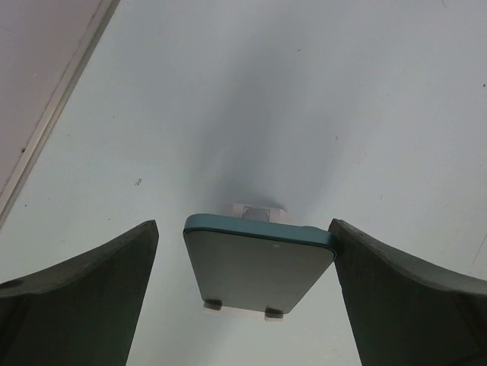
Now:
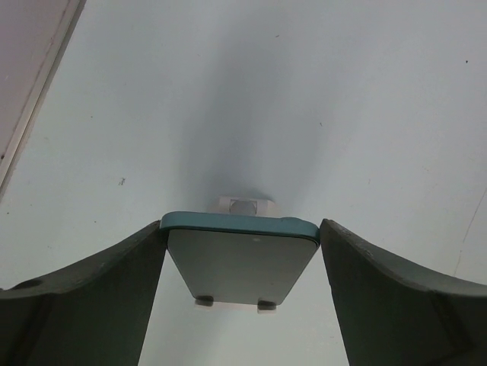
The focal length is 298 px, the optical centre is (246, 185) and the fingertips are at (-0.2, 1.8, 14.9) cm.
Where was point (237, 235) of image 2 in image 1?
[258, 239]
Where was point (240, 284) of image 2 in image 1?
[252, 289]
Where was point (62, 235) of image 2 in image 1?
[75, 231]
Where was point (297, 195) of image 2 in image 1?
[309, 205]
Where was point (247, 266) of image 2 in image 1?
[262, 271]
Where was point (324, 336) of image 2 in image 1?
[328, 349]
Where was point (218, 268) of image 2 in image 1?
[233, 272]
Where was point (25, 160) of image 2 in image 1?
[45, 155]
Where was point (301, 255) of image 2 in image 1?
[317, 264]
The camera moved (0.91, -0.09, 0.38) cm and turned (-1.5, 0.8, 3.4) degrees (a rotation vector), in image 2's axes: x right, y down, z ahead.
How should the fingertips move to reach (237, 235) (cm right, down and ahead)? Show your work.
In image 1: (258, 239)
Lens distortion: small
Without the rotation = (258, 239) rotated by (1.5, -0.8, -3.4) degrees = (257, 230)
Disparity in x = 257 - 237 = 20 px
Pixels from centre = 257 - 246 = 11 px
Depth = (focal length * move right - pixels from centre * move ahead) / disparity = (298 * 0.91 - 11 * 0.38) / 20 = (271.18 - 4.18) / 20 = 267 / 20 = 13.3 cm
Right of the camera = (x - centre x) * depth / focal length = (237 - 246) * 13.3 / 298 = -0.4 cm
Down from the camera = (y - centre y) * depth / focal length = (235 - 185) * 13.3 / 298 = 2.2 cm
Offset = (right, down, depth) - fingertips = (-0.4, 2.2, 13.3) - (-0.2, 1.8, 14.9) = (-0.2, 0.4, -1.6) cm
Would the fingertips close on that exact spot? yes
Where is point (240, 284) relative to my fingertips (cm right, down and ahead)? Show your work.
In image 1: (252, 289)
Lens distortion: small
Without the rotation = (252, 289) rotated by (1.5, -0.8, -3.4) degrees = (254, 280)
Disparity in x = 254 - 240 = 14 px
Pixels from centre = 254 - 246 = 8 px
Depth = (focal length * move right - pixels from centre * move ahead) / disparity = (298 * 0.91 - 8 * 0.38) / 14 = (271.18 - 3.04) / 14 = 268.14 / 14 = 19.2 cm
Right of the camera = (x - centre x) * depth / focal length = (240 - 246) * 19.2 / 298 = -0.4 cm
Down from the camera = (y - centre y) * depth / focal length = (284 - 185) * 19.2 / 298 = 6.4 cm
Offset = (right, down, depth) - fingertips = (-0.4, 6.4, 19.2) - (-0.2, 1.8, 14.9) = (-0.2, 4.6, 4.3) cm
Would the fingertips close on that exact spot? no
